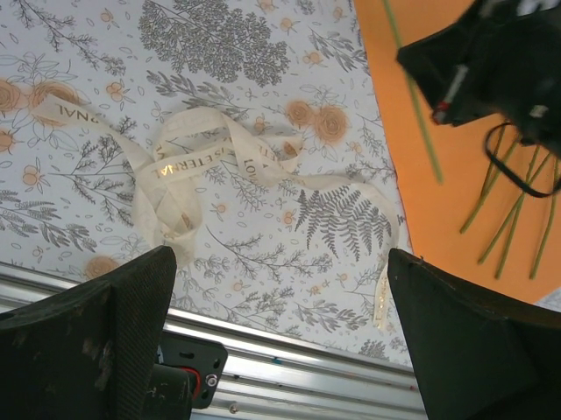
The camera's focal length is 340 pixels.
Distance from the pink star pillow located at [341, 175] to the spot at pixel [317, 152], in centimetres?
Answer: Pink star pillow not visible.
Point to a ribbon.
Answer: [188, 162]
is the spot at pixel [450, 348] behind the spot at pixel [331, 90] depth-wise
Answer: No.
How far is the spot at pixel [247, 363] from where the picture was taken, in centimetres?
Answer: 39.5 cm.
